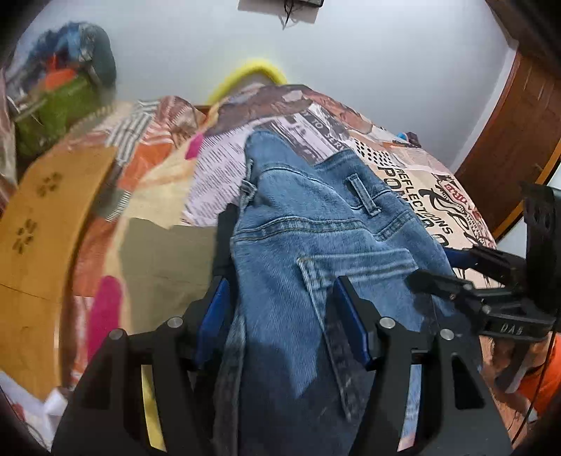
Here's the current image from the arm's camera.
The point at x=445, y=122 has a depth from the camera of 131.9cm.
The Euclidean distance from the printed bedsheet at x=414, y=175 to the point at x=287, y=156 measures 37.6cm.
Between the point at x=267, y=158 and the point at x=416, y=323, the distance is 18.4cm.
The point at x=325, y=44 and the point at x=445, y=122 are 128.1cm apart.
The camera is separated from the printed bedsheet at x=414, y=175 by 41.2cm.
